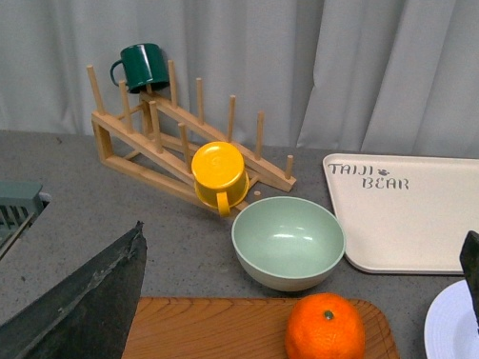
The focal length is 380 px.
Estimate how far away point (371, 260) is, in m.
0.497
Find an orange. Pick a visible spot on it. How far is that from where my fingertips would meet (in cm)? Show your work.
Where the fingertips would meet: at (304, 241), depth ≈ 10.2 cm
Orange: at (326, 338), depth ≈ 32.5 cm
Forward = object depth - fingertip depth = 32.5 - 10.2 = 22.3 cm
Right of the fingertips ≈ 4.1 cm
Down from the fingertips ≈ 12.4 cm
Total distance = sqrt(forward^2 + right^2 + down^2) = sqrt(22.3^2 + 4.1^2 + 12.4^2) = 25.8 cm
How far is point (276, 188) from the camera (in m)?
0.625
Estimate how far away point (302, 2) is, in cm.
60.7
